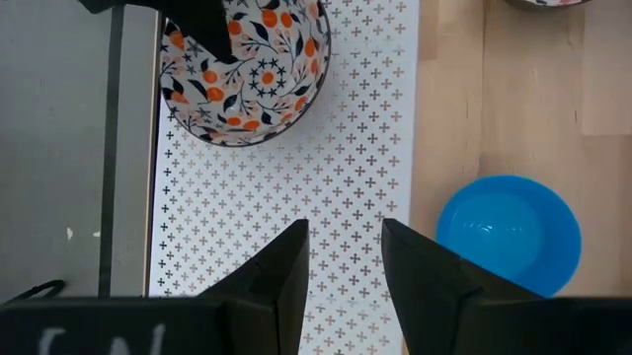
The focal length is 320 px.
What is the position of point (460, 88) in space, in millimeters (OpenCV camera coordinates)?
(155, -101, 347)

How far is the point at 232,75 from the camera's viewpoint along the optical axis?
250mm

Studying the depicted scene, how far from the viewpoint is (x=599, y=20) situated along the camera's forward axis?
12.43 inches

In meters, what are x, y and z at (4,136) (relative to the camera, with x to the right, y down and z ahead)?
(-1.676, -0.235, 1.689)

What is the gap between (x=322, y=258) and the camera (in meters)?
0.241

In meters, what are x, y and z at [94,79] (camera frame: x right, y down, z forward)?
(-1.113, -0.503, 1.569)

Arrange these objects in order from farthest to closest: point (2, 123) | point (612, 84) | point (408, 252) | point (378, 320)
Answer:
point (2, 123), point (612, 84), point (378, 320), point (408, 252)

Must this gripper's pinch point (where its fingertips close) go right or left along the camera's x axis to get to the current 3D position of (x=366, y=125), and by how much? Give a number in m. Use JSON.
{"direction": "right", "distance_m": 0.025}

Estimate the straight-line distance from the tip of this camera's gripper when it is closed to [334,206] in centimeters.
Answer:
13.1

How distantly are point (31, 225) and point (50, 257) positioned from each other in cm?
21.0

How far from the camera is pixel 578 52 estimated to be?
31.9 cm

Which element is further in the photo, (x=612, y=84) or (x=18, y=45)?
(x=18, y=45)

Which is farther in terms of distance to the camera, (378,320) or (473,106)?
(473,106)

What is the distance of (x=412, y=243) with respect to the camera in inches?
3.35

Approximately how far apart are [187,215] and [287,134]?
0.112 meters

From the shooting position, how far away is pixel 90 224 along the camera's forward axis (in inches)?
60.10

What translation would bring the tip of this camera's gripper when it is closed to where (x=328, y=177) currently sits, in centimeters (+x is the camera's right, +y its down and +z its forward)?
(-0.3, -2.1, 13.3)

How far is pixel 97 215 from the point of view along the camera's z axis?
151.7 centimetres

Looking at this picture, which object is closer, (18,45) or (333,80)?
(333,80)

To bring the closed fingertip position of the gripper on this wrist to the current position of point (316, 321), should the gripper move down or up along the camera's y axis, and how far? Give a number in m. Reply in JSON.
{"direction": "down", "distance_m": 0.088}

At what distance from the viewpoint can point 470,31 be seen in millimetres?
346

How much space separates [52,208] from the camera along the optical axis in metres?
1.587

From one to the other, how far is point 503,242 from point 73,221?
1860 millimetres

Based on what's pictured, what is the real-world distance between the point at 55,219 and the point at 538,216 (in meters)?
1.993

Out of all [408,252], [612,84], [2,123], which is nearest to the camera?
[408,252]

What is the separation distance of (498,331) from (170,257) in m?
0.279

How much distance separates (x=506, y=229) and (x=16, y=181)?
221.6 centimetres
